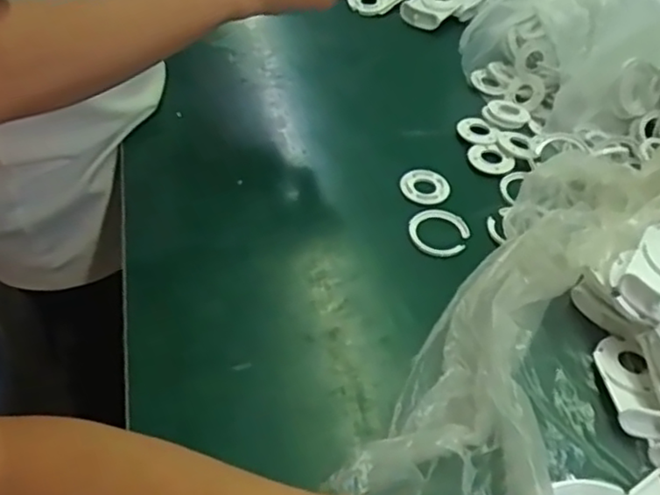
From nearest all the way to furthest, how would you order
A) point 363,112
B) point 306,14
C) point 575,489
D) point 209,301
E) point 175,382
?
point 575,489 → point 175,382 → point 209,301 → point 363,112 → point 306,14

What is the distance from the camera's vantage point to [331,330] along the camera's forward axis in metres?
0.488

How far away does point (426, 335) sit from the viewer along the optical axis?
0.488 m

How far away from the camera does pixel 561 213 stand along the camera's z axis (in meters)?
0.503

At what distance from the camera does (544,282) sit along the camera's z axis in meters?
0.489

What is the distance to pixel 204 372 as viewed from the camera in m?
0.452

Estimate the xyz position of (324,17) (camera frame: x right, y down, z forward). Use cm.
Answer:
(-0.7, -29.7, 83.5)

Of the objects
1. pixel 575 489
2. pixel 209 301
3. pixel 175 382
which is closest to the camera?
pixel 575 489

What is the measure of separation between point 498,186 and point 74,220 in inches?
16.09

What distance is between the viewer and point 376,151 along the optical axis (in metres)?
0.645

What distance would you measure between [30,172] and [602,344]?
19.89 inches

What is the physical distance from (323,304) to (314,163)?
176 millimetres

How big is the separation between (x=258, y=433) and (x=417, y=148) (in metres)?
0.340

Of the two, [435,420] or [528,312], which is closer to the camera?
[435,420]

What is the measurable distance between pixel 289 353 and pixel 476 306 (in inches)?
5.60

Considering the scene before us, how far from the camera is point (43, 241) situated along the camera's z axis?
0.629m

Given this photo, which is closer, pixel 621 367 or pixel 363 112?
pixel 621 367

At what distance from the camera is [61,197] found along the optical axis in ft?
1.992

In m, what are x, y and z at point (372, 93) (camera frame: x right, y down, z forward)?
(0.049, -0.178, 0.746)

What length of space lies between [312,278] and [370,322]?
6.1 centimetres

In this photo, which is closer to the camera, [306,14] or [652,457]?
[652,457]

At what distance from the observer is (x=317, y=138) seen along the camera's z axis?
0.661m

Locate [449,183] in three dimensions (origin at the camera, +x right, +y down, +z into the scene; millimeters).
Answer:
(113, -61, 612)
